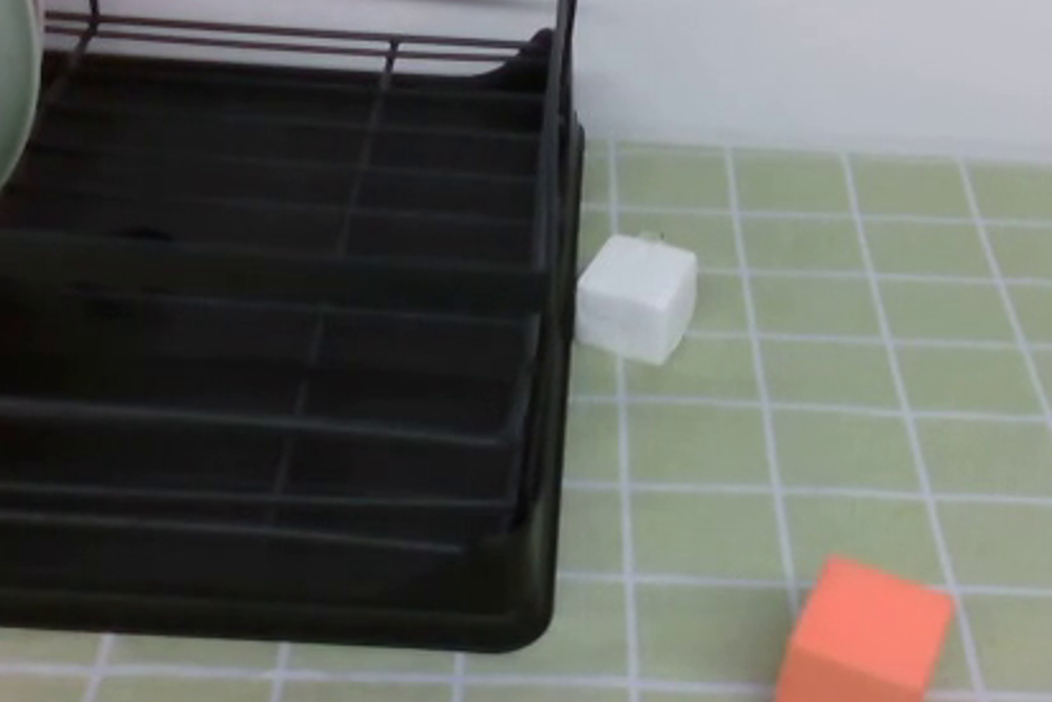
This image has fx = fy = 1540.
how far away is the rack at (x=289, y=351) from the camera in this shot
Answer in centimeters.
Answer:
55.1 cm.
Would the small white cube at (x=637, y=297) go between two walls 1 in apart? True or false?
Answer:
False.
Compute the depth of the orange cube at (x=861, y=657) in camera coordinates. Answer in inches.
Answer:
16.3 in.
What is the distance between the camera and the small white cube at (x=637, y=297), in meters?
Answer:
0.562 m.
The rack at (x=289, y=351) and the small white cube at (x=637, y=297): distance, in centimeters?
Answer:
12.6 cm.
